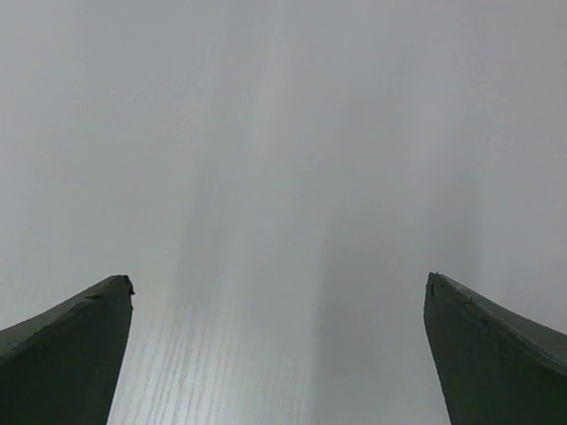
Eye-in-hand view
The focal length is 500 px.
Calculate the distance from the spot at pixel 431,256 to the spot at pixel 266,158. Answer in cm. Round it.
About 10cm

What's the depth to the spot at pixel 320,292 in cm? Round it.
About 26cm

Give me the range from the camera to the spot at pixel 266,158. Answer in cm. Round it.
About 28cm

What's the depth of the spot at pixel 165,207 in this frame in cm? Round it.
About 28cm

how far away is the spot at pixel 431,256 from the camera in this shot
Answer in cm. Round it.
About 25cm

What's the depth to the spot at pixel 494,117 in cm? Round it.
About 27cm

